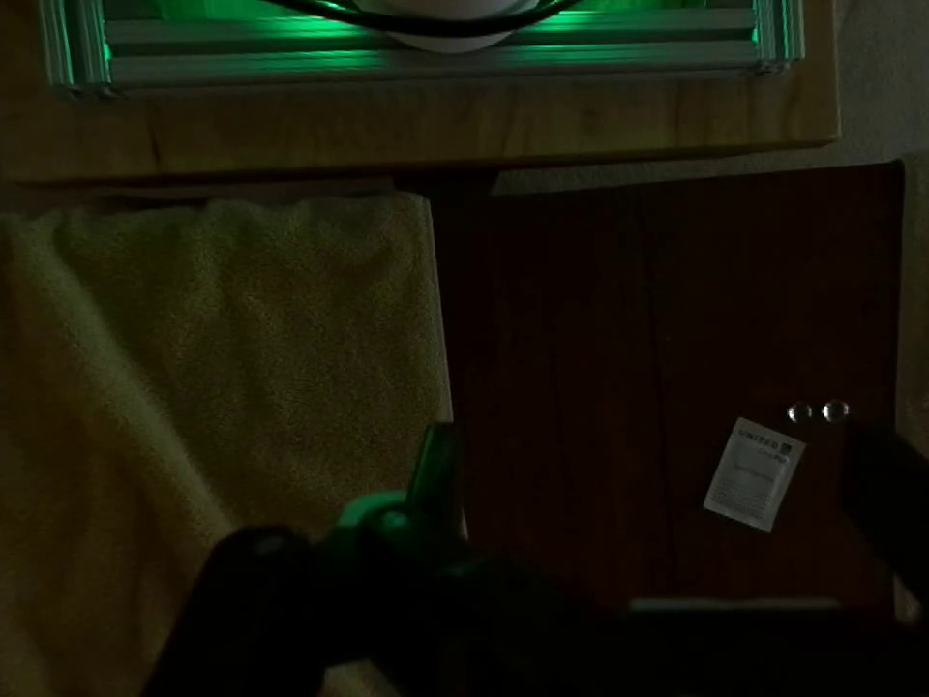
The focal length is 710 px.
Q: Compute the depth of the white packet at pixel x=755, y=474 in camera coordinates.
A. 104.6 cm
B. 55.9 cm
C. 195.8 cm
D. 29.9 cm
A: B.
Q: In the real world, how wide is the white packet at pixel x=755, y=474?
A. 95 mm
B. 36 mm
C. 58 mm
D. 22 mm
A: C.
